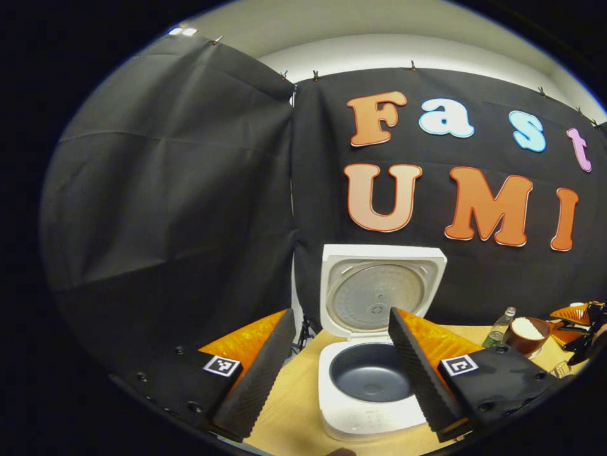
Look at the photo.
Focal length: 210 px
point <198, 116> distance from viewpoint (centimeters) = 53.8
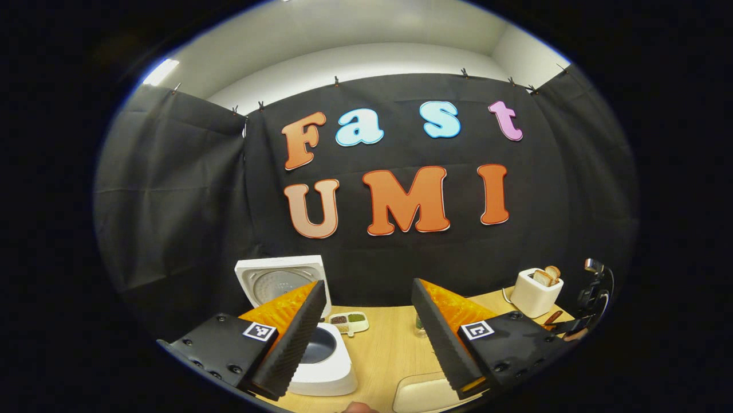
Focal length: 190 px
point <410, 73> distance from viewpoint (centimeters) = 75.4
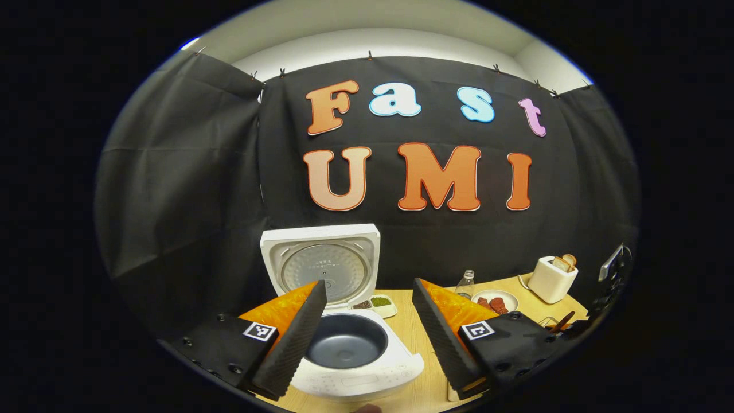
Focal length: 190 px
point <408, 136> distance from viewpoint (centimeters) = 70.7
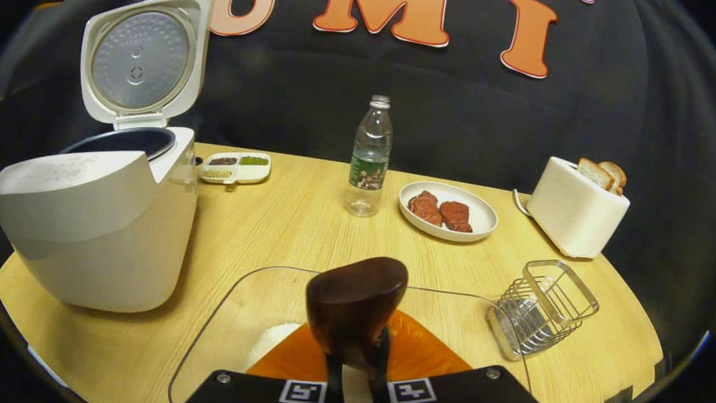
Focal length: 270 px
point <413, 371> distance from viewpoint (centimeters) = 7.6
